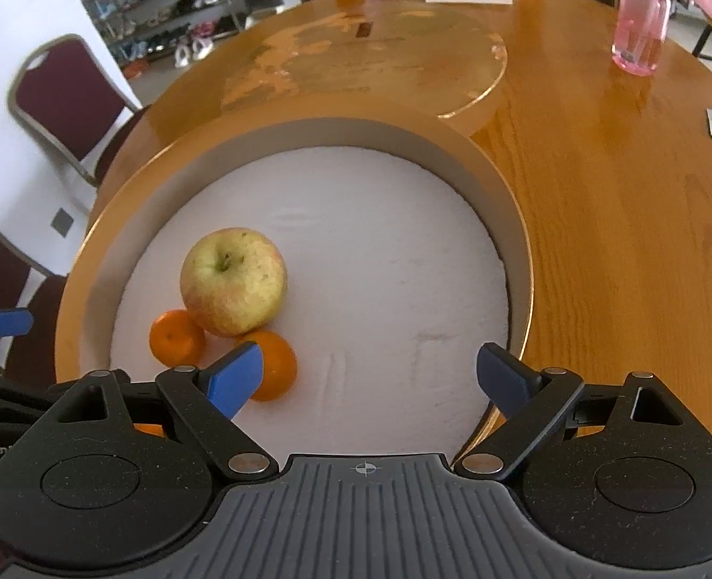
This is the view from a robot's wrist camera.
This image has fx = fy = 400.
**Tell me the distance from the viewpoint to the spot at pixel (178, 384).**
Roughly 8.5 centimeters

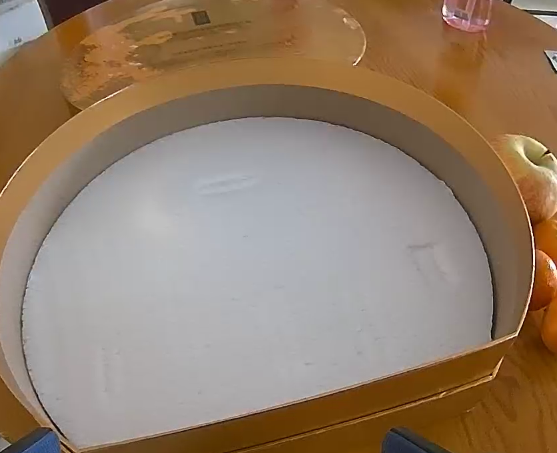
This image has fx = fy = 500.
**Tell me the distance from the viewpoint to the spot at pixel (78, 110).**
Roughly 47.4 centimeters

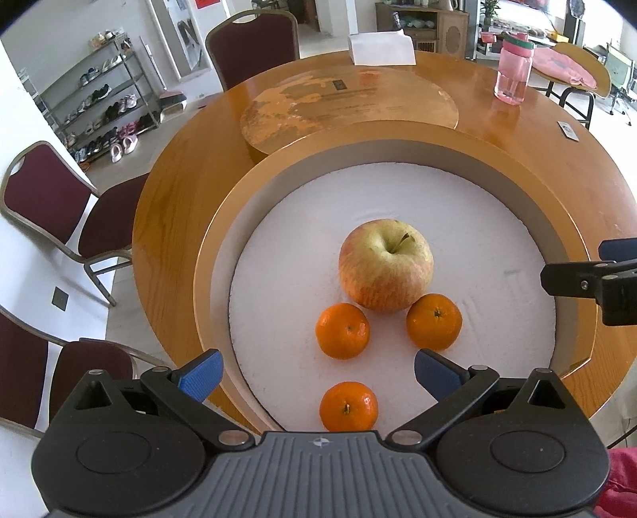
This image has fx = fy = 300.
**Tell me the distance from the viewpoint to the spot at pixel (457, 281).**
Roughly 27.6 centimeters

